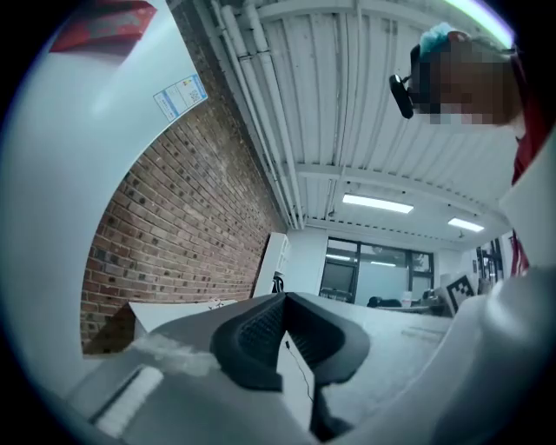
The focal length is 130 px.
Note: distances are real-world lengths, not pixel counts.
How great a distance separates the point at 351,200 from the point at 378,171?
2.022ft

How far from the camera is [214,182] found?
1.005 metres

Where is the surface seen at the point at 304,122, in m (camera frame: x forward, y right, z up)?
(1.365, 0.297, 1.246)

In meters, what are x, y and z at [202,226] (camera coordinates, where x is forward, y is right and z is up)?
(0.968, -0.627, -0.021)

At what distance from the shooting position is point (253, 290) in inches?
79.36

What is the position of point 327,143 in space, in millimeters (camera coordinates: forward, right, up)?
(1548, 629, 1080)

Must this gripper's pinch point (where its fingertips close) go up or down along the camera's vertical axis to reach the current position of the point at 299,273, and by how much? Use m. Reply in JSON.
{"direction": "down", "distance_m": 1.140}

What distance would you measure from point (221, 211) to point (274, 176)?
1.006 meters

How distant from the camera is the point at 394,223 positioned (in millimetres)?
2528

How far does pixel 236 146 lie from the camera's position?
1170 mm

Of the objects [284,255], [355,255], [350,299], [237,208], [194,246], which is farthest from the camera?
[355,255]

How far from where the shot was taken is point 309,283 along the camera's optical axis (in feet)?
9.410

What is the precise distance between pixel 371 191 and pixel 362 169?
574 mm

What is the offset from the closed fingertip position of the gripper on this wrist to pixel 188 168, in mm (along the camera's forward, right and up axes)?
(640, -642, 437)

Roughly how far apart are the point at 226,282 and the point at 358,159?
2.328 m

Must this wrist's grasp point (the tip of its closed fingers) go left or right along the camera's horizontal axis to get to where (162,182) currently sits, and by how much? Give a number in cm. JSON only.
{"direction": "left", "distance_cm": 70.9}

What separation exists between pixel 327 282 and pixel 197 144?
11.731 feet

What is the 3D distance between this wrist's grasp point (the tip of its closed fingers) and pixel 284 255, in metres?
2.365

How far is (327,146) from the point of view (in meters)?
1.582

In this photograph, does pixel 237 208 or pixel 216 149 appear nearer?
pixel 216 149

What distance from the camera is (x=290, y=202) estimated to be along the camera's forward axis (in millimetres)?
2359

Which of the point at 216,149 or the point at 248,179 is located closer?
the point at 216,149

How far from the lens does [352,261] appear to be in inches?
123.52

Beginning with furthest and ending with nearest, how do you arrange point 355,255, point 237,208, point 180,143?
point 355,255 → point 237,208 → point 180,143

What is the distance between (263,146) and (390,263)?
4.015 metres

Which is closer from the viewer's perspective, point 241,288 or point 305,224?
point 241,288

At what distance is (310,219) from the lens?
3468 mm
